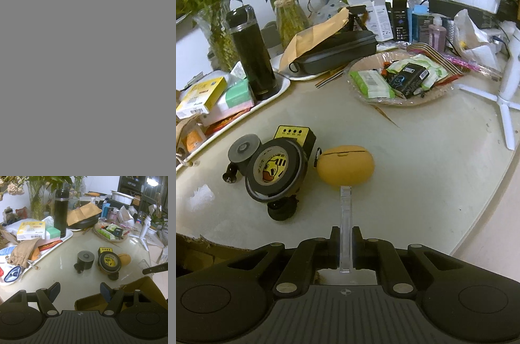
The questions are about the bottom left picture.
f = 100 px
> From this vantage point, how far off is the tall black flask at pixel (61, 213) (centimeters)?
Approximately 39.3 cm.
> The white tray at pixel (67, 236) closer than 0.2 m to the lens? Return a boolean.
False
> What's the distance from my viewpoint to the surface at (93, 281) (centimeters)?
About 30.8 cm from the camera.
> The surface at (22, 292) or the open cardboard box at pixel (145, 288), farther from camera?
The open cardboard box at pixel (145, 288) is the more distant one.
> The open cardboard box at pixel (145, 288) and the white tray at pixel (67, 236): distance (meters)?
Looks like 0.420 m.
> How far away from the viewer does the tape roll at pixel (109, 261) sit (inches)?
Estimated at 12.7 in.
